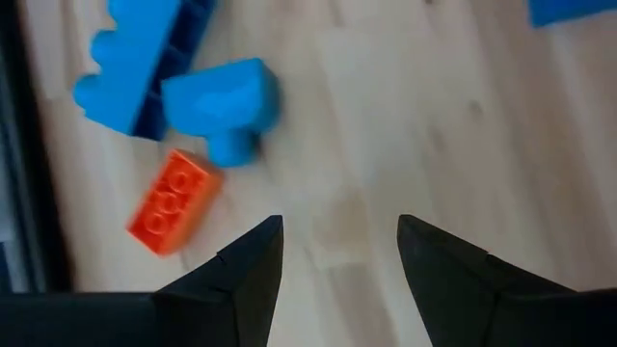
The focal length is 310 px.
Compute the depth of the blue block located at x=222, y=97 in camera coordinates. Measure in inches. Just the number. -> 7.2
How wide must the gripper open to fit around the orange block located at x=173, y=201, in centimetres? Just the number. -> 3.8
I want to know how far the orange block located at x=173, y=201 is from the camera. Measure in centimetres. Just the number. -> 20.0
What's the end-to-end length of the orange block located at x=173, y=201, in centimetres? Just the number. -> 6.8
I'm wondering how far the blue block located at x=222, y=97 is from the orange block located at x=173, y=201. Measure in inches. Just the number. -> 2.9
